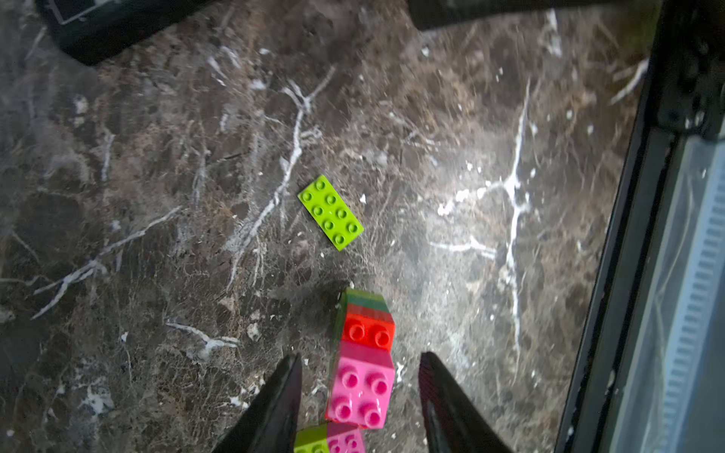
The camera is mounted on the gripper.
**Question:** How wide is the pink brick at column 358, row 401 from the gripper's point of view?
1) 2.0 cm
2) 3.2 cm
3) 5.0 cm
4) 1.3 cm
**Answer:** 2

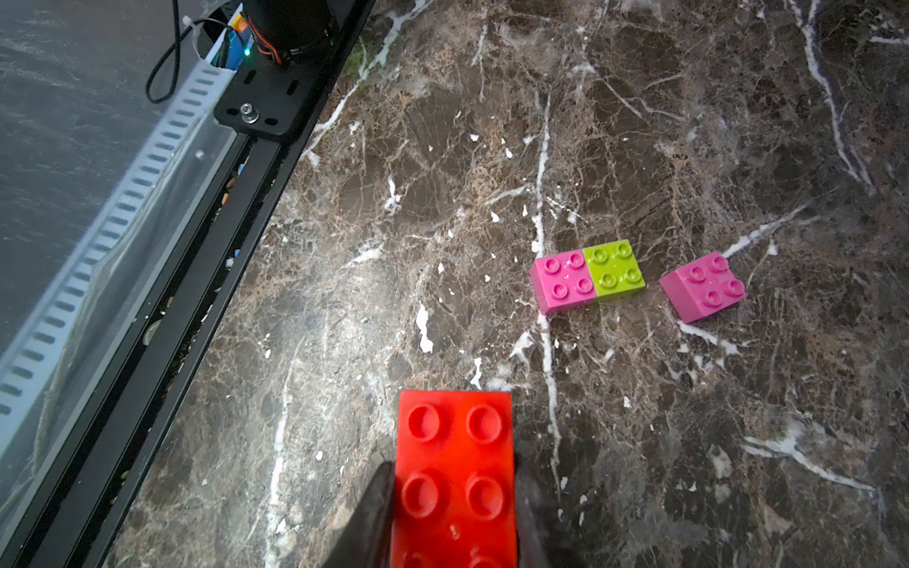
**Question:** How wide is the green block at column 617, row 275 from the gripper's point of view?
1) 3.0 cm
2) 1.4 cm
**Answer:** 1

